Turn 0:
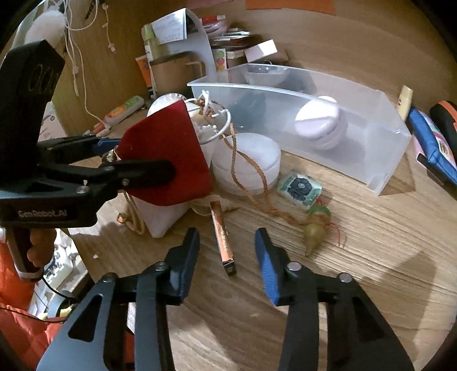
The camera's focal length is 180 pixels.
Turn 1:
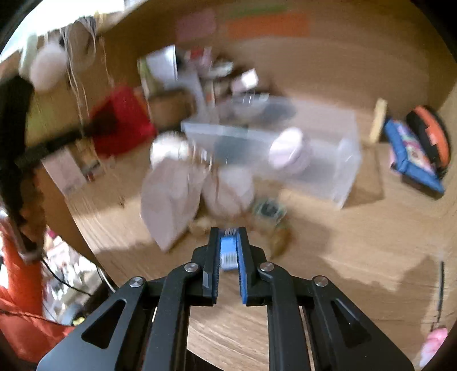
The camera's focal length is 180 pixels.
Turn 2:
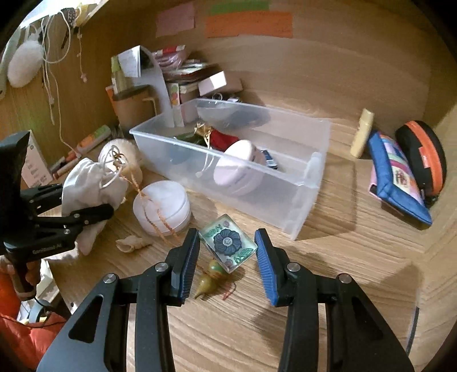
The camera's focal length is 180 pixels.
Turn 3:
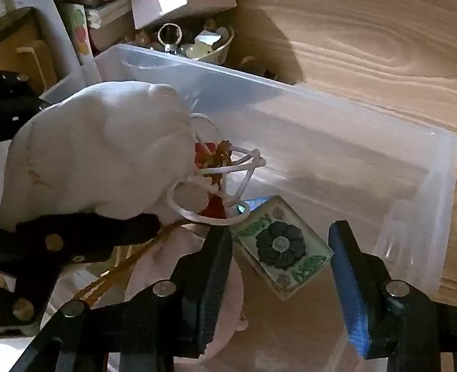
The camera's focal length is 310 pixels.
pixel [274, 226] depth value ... 4.8 inches.
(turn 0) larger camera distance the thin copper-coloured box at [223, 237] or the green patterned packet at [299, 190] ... The green patterned packet.
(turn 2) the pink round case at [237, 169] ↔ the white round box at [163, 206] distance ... 3.4 inches.
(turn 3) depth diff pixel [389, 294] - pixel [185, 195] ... -1.9 inches.
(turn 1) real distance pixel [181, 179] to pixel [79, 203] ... 11.7 inches.
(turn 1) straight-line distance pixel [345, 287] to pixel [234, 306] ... 4.4 inches.
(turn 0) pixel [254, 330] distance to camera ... 3.4 inches.
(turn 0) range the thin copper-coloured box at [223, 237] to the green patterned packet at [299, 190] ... 3.1 inches.
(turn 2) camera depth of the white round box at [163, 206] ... 7.0 inches.
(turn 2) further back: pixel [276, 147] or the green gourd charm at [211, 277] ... Pixel [276, 147].
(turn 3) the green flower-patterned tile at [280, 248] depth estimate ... 4.6 inches.
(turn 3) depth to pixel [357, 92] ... 10.5 inches.
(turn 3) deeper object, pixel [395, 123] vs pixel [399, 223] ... Pixel [399, 223].
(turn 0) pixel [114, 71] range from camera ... 12.0 inches.
